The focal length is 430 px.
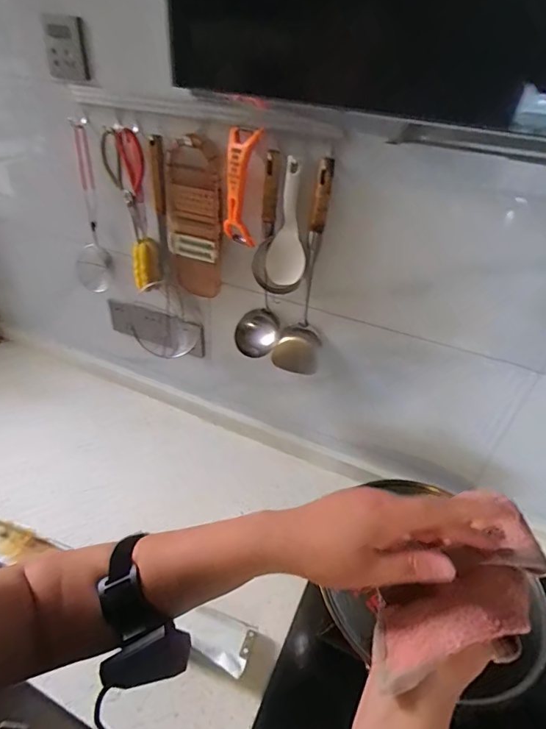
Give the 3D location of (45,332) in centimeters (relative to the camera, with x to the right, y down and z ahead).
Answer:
(-61.0, -8.5, 113.2)

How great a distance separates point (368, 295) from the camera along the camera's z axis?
74.7 cm

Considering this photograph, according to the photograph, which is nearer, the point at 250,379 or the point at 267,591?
the point at 267,591

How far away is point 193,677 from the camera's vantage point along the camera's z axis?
65.6 centimetres

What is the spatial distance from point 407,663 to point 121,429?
0.902 meters

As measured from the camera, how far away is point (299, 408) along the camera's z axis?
966 mm

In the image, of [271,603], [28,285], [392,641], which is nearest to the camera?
[392,641]

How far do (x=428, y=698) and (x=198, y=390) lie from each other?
802 millimetres

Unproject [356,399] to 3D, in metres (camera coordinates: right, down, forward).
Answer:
(0.178, 0.073, 0.915)

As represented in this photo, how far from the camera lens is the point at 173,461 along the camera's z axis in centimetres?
104.1

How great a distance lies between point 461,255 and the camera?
0.658 meters

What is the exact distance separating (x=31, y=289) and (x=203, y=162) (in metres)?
0.640

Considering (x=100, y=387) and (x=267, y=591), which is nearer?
(x=267, y=591)

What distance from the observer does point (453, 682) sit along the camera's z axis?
0.305m

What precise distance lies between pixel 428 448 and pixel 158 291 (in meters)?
0.653

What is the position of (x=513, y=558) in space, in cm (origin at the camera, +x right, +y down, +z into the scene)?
(19.7, 15.9, 35.7)

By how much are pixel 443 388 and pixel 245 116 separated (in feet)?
1.905

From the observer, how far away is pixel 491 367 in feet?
2.387

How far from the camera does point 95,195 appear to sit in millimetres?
822

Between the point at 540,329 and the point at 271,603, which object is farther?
the point at 271,603

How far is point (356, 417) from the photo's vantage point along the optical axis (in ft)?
3.099

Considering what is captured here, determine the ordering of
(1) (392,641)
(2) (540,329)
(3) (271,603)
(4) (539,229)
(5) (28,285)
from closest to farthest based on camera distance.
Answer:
1. (1) (392,641)
2. (4) (539,229)
3. (2) (540,329)
4. (3) (271,603)
5. (5) (28,285)

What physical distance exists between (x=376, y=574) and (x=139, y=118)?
800mm
